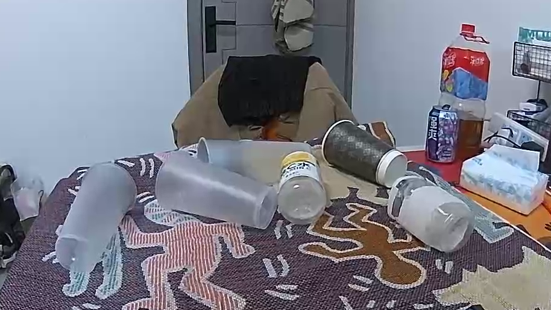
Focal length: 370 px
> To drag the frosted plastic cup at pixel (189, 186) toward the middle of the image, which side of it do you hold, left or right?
Right.
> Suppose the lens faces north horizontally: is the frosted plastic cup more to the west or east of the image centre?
West.
